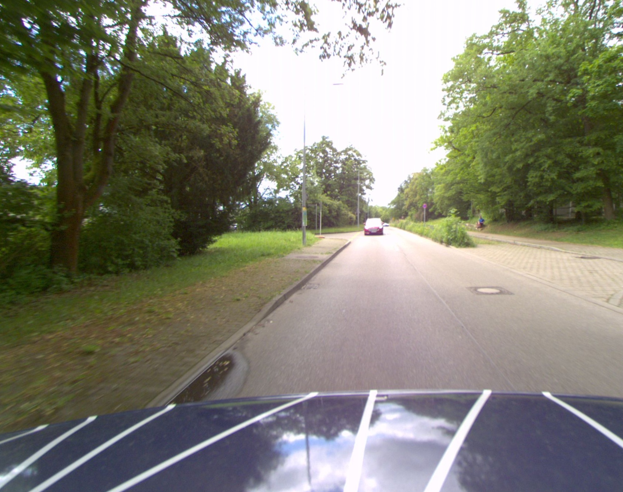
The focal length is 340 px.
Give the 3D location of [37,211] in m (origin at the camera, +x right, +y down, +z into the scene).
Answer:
(-5.27, -0.72, 7.81)

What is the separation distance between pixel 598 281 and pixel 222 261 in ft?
37.0

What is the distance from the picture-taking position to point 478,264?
11335 mm

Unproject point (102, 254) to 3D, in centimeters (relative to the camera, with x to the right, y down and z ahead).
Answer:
(-521, 16, 991)

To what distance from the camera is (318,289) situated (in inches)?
330

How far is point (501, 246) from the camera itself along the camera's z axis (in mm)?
17781

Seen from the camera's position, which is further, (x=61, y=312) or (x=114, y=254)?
(x=114, y=254)

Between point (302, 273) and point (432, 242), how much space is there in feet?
47.9

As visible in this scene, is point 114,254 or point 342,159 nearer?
point 114,254

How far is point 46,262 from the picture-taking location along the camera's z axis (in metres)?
8.27

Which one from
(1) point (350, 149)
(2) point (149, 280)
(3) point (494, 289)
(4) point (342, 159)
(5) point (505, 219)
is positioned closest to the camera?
(3) point (494, 289)

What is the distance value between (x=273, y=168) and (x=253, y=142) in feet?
78.9

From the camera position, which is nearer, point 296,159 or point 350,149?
point 296,159

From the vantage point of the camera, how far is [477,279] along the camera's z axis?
8629 millimetres

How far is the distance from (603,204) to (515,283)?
14.2 m

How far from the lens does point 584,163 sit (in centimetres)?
1647

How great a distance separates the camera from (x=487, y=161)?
19.7m

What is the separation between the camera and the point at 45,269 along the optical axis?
8.65m

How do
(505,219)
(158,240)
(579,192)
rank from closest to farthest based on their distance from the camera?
(158,240), (579,192), (505,219)

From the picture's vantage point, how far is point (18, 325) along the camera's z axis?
600 centimetres

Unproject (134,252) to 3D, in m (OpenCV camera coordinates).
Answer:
(-4.41, 0.12, 9.76)

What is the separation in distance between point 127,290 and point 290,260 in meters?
5.52

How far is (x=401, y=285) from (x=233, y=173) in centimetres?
864
